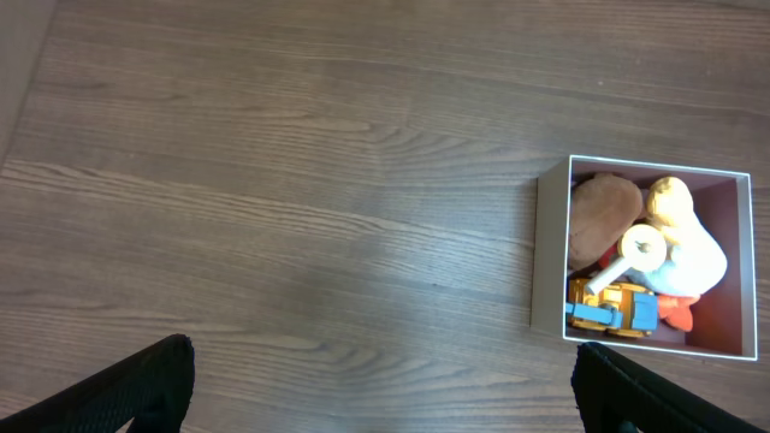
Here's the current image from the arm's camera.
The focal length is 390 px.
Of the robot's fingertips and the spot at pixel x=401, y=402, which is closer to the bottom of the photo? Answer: the spot at pixel x=401, y=402
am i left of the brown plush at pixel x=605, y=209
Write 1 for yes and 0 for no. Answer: 1
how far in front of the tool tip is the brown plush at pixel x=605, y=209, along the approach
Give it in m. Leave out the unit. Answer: 0.311
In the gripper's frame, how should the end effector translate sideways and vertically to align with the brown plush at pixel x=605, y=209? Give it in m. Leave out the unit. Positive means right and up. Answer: (0.237, -0.105)
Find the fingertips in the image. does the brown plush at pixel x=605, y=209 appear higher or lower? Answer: higher
